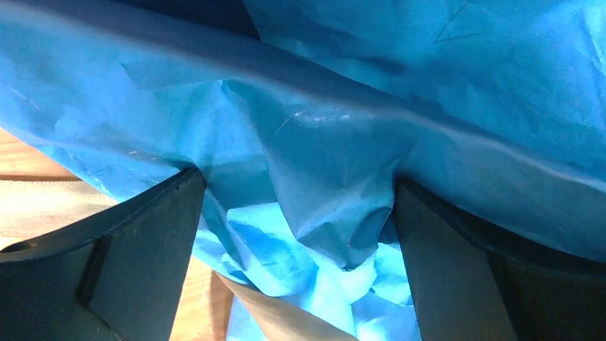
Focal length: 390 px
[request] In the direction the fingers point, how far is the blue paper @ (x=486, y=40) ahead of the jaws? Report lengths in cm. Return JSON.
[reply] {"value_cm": 1.0}
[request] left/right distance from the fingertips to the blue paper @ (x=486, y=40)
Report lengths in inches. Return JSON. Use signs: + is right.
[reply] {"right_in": 2.2}
